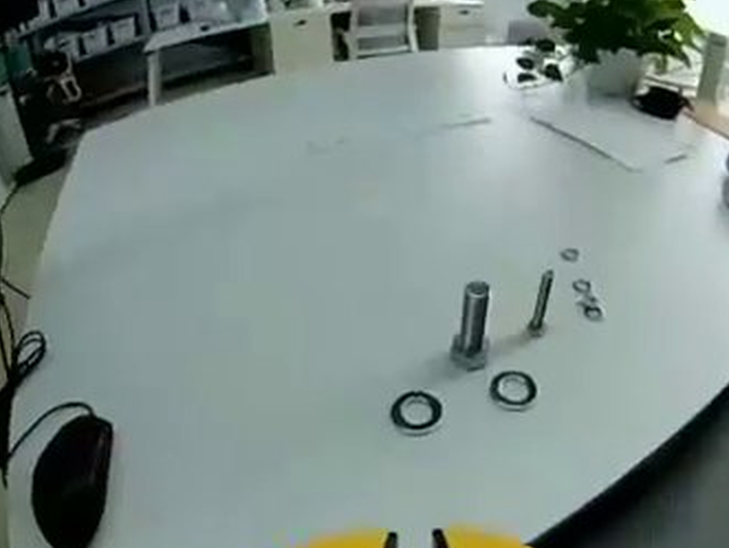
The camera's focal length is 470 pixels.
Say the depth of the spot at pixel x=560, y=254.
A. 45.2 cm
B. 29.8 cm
A
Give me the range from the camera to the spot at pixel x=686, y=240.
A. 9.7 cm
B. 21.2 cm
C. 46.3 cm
C
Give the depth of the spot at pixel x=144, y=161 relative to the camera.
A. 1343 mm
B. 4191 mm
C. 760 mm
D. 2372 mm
C
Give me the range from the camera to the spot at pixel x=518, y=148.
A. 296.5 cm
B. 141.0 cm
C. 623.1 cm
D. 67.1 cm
D
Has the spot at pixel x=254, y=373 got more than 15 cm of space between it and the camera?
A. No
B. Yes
B
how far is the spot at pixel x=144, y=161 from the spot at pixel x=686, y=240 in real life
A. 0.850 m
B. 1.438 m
A
